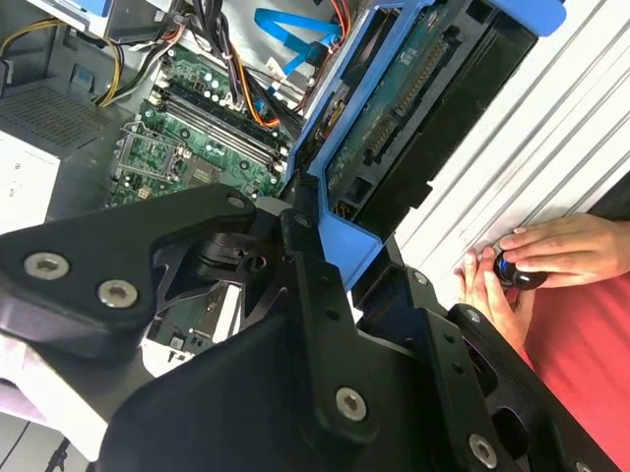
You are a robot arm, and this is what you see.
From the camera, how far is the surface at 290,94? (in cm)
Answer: 38.4 centimetres from the camera.
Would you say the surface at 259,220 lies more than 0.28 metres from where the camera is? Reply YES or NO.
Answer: NO.
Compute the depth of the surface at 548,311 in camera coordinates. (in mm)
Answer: It's about 676 millimetres away.
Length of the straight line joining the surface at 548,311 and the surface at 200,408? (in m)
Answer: About 0.758 metres.
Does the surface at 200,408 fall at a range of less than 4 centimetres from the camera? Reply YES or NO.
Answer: NO.
